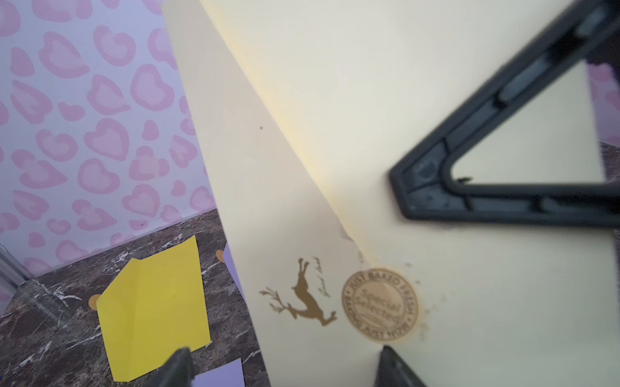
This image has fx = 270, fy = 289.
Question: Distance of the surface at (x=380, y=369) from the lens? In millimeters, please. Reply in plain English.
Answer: The depth of the surface at (x=380, y=369) is 91 mm.

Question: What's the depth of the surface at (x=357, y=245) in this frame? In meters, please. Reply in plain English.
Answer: Measured from the camera, the surface at (x=357, y=245) is 0.088 m away.

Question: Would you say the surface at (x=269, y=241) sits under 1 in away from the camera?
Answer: No.

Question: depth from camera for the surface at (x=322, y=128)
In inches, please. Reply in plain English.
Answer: From where the picture was taken, the surface at (x=322, y=128) is about 3.7 in away.

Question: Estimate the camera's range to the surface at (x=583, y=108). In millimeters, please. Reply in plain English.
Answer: Seen from the camera, the surface at (x=583, y=108) lies at a depth of 79 mm.

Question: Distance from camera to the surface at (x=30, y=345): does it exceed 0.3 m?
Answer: Yes.

